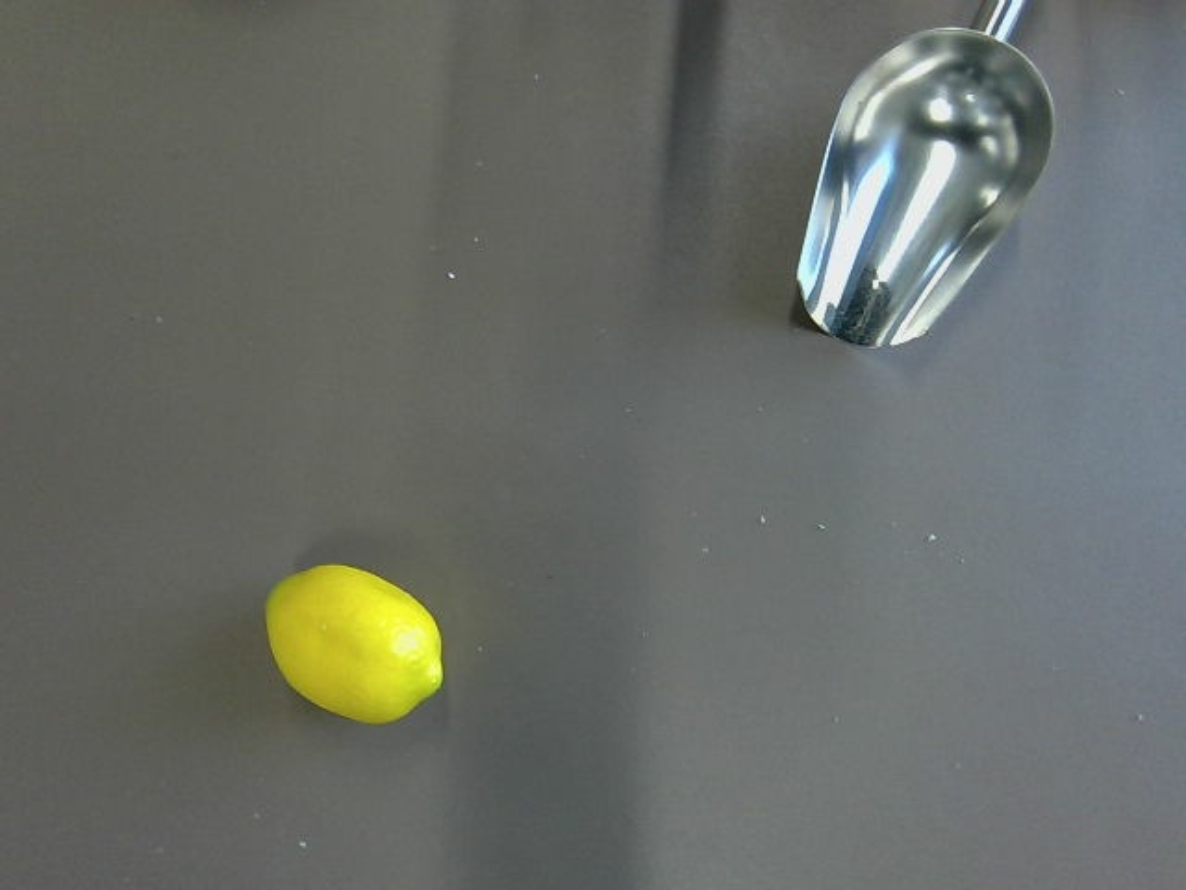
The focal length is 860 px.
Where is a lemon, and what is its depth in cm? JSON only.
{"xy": [356, 644], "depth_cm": 37.8}
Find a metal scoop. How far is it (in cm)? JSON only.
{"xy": [946, 125], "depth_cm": 39.6}
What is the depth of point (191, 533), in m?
0.451
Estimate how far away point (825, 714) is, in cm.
39.9
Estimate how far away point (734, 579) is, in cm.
41.1
